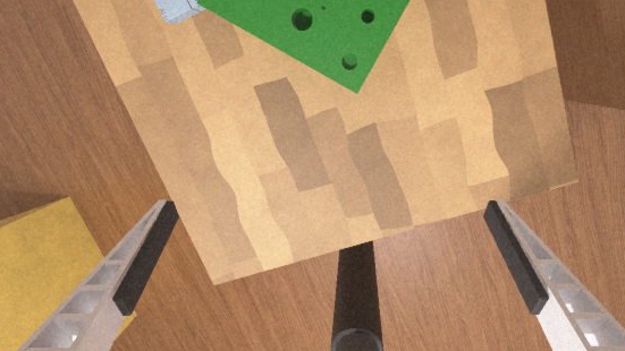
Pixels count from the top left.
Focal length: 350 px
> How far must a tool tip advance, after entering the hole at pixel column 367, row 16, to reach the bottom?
~1.8 cm.
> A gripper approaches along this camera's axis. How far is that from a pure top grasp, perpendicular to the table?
~19 deg.
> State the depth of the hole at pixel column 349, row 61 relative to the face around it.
~0.8 cm.
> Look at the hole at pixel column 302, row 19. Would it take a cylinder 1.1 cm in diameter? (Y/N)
Y.
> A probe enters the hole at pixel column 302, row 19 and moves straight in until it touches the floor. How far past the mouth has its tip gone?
~2.4 cm.
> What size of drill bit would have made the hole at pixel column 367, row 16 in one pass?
~1.5 cm.
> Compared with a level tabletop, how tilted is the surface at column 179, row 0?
~0 deg.
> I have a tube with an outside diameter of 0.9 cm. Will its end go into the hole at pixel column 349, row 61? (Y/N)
Y.
